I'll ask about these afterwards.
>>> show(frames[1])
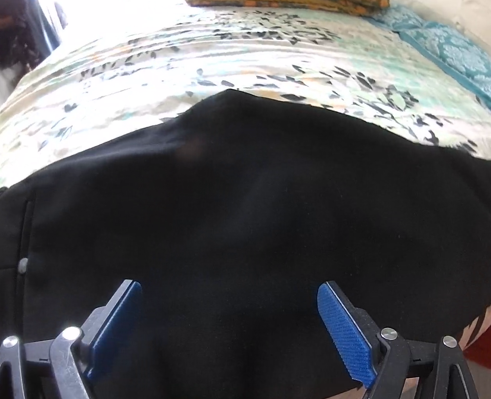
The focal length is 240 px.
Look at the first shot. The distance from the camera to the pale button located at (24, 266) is 4.4 inches.
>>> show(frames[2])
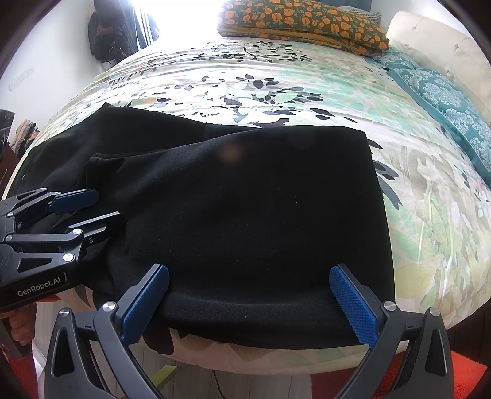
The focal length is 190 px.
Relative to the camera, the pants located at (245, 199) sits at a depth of 4.8 inches.
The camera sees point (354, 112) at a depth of 9.8 inches.
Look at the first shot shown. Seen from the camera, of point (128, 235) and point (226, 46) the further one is point (226, 46).
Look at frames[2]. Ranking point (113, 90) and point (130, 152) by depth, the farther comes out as point (113, 90).
